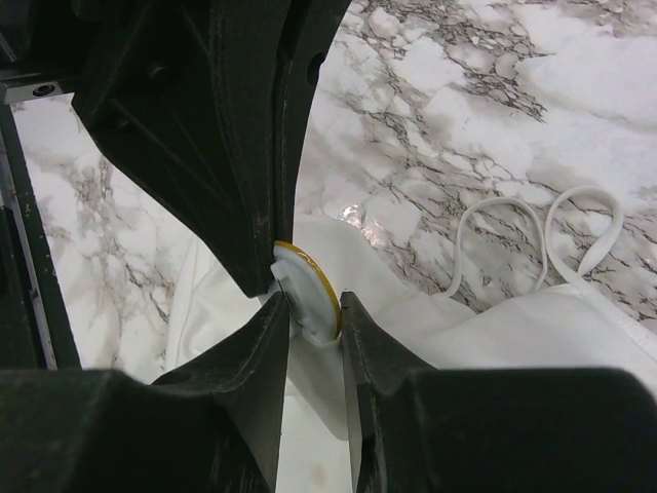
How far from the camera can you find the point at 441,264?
0.826 ft

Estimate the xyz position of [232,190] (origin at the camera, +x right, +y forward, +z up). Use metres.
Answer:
(-0.030, 0.121, 0.017)

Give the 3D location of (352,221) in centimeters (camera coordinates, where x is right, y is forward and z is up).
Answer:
(1.5, 28.3, 1.9)

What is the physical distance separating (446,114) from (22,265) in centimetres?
40.7

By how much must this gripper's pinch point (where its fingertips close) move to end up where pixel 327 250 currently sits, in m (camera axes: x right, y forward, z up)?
(0.004, 0.126, 0.019)

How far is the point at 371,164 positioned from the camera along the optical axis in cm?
29.6

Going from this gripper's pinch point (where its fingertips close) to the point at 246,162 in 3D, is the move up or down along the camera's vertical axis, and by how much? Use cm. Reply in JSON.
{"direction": "up", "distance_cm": 4.3}

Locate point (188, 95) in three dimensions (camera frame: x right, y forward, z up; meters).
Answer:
(-0.040, 0.112, 0.043)

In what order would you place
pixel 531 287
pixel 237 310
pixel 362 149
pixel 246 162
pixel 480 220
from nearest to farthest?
1. pixel 246 162
2. pixel 531 287
3. pixel 480 220
4. pixel 237 310
5. pixel 362 149

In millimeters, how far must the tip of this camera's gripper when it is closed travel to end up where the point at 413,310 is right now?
95

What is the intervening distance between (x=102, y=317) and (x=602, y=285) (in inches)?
13.85

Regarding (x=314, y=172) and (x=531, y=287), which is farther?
(x=314, y=172)

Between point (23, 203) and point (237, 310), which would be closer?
point (237, 310)

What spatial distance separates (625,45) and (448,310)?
219 millimetres

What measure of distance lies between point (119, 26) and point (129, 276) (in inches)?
10.82

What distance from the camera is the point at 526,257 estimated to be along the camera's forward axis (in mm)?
237

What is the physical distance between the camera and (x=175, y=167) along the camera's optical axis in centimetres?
13.4

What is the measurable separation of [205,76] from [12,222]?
42.6cm

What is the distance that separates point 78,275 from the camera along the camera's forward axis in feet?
1.147

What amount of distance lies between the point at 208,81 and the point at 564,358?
191 millimetres

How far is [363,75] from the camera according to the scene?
13.04 inches

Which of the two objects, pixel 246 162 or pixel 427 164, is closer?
pixel 246 162

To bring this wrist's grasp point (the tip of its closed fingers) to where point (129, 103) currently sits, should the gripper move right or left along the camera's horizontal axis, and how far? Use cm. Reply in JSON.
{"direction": "left", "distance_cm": 5.2}

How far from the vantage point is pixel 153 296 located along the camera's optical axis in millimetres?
315

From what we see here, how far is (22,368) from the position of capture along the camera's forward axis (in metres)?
0.331

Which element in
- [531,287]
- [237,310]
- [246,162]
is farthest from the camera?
[237,310]

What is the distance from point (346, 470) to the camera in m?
0.224
